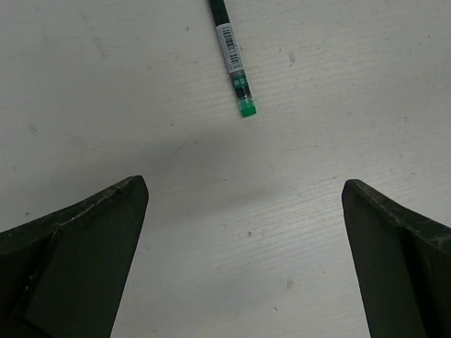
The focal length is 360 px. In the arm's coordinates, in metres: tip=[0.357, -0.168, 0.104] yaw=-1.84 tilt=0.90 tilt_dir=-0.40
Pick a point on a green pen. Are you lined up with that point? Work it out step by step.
Green pen: at (224, 29)
Spot straight below the gripper: (228, 172)
Error right in the picture ≈ -0.003 m
Error up in the picture ≈ 0.088 m
Picture right, in the arm's axes = (cos(yaw), sin(yaw)) = (cos(-1.84), sin(-1.84)) = (-0.266, -0.964)
Picture up, in the arm's axes = (-sin(yaw), cos(yaw)) = (0.964, -0.266)
Move = error right × picture right + error up × picture up = -0.003 × (-0.266, -0.964) + 0.088 × (0.964, -0.266) = (0.086, -0.021) m
Target = tip + move = (0.357, -0.168) + (0.086, -0.021) = (0.443, -0.189) m
Length of the move = √(0.086² + (-0.021)²) = 0.089 m
Lined up (within 0.02 m)? 0.089 ≥ 0.02, so no
